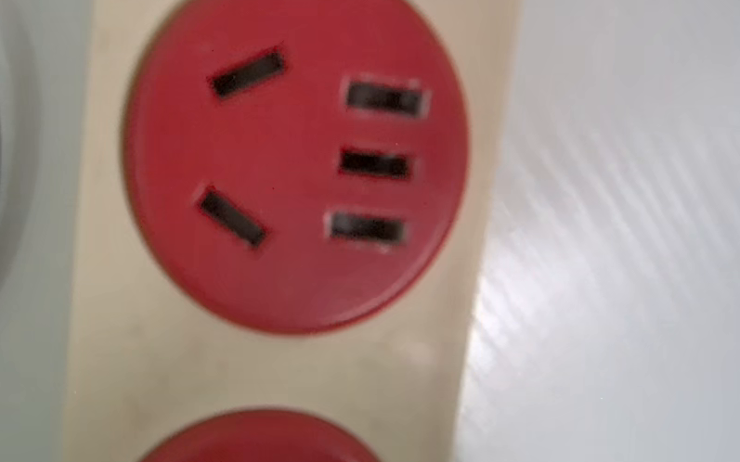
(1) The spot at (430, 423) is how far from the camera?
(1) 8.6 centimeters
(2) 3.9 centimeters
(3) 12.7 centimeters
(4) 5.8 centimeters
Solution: (1)
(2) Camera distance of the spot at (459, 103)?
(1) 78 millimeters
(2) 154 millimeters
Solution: (1)
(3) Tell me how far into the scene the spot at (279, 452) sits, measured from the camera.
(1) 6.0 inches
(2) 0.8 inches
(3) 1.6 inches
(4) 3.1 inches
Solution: (4)
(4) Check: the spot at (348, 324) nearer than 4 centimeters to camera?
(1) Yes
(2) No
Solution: (2)
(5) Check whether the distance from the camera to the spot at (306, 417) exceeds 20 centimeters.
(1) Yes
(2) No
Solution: (2)
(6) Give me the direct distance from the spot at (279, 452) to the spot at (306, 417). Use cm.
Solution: 0.5 centimeters
